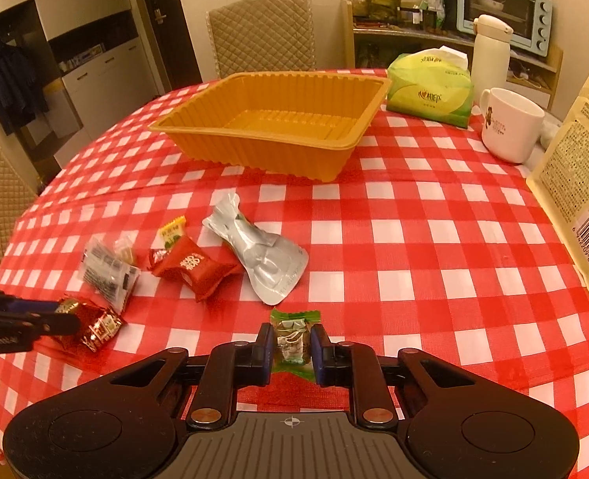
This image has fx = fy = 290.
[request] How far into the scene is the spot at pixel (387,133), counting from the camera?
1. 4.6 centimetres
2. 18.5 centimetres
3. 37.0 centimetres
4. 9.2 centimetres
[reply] 3
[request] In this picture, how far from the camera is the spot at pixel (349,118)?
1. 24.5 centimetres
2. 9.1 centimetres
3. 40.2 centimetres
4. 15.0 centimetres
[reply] 3
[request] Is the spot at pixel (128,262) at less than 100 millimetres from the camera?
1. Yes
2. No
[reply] 2
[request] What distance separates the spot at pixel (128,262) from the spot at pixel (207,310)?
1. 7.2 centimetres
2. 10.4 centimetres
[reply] 2
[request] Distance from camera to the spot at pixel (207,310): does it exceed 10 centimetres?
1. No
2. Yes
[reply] 2
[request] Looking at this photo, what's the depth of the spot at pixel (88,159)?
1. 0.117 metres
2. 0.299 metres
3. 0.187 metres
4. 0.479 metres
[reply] 4
